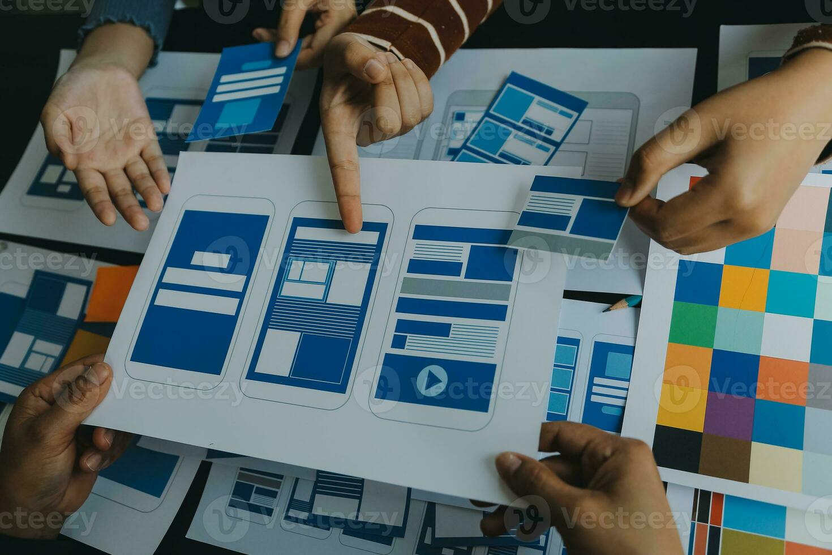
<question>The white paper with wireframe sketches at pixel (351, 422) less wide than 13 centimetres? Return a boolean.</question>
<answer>false</answer>
